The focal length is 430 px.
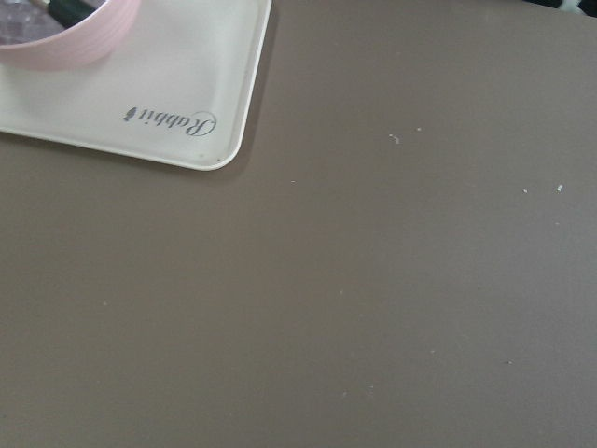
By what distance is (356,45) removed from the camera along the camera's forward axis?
449 millimetres

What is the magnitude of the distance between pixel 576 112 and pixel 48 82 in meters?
0.531

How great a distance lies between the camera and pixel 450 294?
1.310 feet

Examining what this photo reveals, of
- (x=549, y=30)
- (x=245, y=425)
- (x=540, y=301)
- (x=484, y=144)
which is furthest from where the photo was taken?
(x=549, y=30)

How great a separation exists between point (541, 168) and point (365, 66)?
20.3cm

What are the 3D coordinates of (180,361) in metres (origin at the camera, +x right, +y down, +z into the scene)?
(-0.103, 0.117, 0.377)

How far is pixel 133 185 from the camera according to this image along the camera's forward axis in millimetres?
408

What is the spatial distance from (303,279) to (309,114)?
16.3 cm

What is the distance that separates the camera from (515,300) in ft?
1.314

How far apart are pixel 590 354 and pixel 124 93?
1.645 feet

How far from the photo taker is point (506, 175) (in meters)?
0.426

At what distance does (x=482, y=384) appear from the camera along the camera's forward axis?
0.384 meters

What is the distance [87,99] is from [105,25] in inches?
3.40

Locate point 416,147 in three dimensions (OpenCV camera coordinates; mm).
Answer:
(116, -78, 428)

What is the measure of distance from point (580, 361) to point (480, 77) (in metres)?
0.290

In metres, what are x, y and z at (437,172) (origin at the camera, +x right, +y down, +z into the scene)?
(0.135, -0.053, 0.423)

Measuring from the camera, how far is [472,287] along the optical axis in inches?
15.81

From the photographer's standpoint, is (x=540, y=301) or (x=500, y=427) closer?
(x=500, y=427)

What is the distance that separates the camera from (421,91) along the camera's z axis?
441 millimetres

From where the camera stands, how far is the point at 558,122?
1.445 feet

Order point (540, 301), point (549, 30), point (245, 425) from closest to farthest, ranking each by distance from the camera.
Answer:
point (245, 425), point (540, 301), point (549, 30)

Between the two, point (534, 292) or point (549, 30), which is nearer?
point (534, 292)
